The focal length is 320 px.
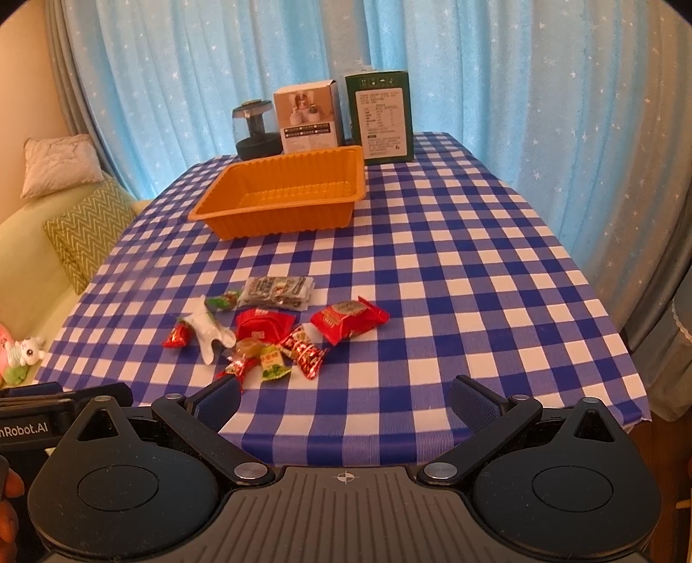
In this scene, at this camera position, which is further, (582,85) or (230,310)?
(582,85)

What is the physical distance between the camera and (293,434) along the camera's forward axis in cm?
25.4

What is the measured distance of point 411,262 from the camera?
1.336ft

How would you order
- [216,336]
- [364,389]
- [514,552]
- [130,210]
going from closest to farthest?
[514,552] → [364,389] → [216,336] → [130,210]

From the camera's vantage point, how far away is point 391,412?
0.263 meters

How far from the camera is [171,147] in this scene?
1146 millimetres

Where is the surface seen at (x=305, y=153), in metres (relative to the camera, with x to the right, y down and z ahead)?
(-0.073, -0.276, 0.569)

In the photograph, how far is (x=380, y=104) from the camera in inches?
22.27

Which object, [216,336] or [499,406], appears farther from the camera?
[216,336]

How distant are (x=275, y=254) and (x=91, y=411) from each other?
40.5cm

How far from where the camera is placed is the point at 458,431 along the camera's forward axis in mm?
230

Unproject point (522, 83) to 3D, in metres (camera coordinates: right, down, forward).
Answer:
(0.508, -0.616, 0.667)

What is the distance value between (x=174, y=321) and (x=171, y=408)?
1.151ft

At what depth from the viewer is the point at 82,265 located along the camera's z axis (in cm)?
102.7

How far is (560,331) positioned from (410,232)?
0.820 ft

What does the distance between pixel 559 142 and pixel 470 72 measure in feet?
1.098

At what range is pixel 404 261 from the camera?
409 mm

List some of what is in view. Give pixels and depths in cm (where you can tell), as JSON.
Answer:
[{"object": "dark glass jar", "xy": [255, 130]}, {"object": "green box", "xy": [381, 117], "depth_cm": 58.5}, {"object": "blue curtain", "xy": [519, 87], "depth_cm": 67.7}, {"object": "red square packet", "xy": [348, 319], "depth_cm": 30.8}, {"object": "white box", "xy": [308, 117], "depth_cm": 65.9}]
